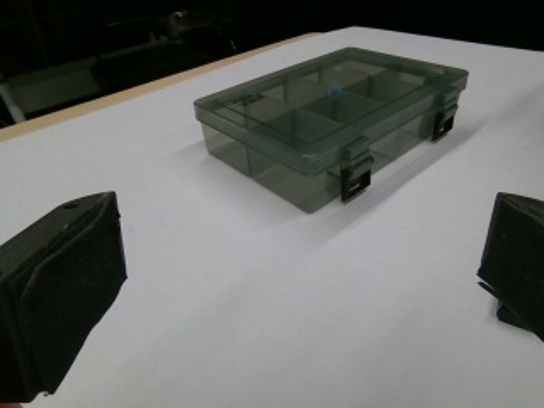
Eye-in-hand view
the spot at pixel 349,206 distance to camera: 10 inches
the spot at pixel 407,196 depth value: 10 inches
the spot at pixel 323,366 depth (from camera): 6 inches
distance from the spot at pixel 473,242 to the spot at pixel 349,206: 3 inches
closer to viewer the spot at pixel 446,340 vs the spot at pixel 118,60: the spot at pixel 446,340
the spot at pixel 252,345 depth estimate: 7 inches
the spot at pixel 473,242 depth value: 9 inches
